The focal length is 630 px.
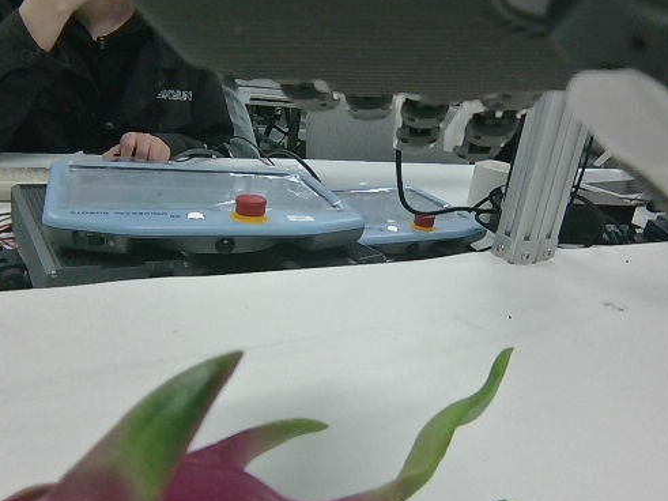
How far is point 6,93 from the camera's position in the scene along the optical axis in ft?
2.930

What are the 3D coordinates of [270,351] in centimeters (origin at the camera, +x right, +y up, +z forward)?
(-3.9, -6.3, 39.2)

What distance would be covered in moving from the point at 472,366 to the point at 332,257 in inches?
9.84

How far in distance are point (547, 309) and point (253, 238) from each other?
265 millimetres

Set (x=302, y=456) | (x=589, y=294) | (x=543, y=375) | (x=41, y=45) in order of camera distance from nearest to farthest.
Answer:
(x=302, y=456)
(x=543, y=375)
(x=589, y=294)
(x=41, y=45)

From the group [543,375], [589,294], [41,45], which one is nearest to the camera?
[543,375]

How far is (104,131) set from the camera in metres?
1.038

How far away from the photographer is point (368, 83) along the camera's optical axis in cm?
10.0

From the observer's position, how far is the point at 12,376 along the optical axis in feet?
1.111

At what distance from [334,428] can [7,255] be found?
0.416 m

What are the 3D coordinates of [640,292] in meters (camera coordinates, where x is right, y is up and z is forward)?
(0.289, -0.039, 0.582)

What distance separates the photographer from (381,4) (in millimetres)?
84

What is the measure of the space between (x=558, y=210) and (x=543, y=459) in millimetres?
338

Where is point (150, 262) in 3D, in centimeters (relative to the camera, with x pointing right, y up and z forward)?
(-15.8, -1.0, 54.9)

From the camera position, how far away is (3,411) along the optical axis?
31.3 cm

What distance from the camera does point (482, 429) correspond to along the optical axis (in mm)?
342

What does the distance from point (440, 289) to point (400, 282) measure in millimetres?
34

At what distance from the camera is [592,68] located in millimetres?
79

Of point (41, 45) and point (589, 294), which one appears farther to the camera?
point (41, 45)

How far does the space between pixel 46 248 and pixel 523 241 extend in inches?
17.14

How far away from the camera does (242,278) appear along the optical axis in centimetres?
48.8

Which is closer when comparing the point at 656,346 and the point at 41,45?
the point at 656,346
